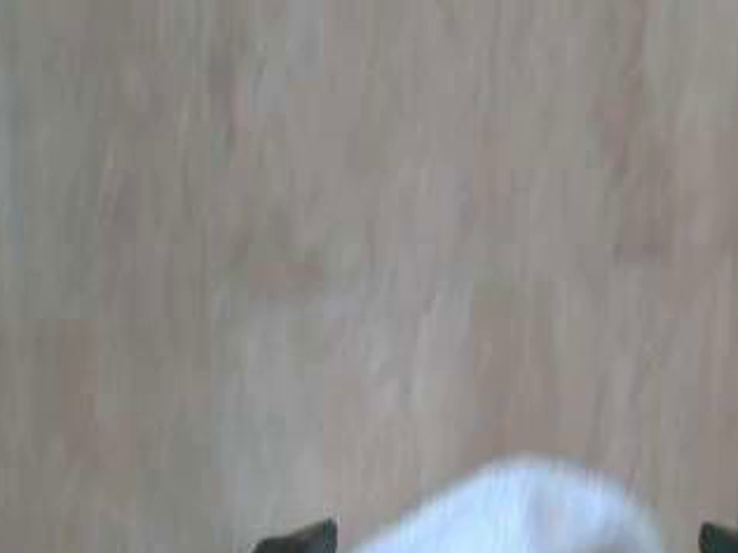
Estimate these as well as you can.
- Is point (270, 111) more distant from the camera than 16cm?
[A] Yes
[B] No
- [A]
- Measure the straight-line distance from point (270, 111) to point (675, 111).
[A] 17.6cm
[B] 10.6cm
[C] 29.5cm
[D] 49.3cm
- [A]
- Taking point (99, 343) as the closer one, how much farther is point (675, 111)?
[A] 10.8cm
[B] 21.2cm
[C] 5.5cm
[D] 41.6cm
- [C]
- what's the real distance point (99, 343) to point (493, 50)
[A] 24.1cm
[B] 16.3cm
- [B]
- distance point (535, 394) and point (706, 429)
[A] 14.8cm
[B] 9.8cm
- [B]
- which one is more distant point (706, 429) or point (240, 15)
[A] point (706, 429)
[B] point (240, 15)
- [A]
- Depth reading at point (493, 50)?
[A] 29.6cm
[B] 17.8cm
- [A]
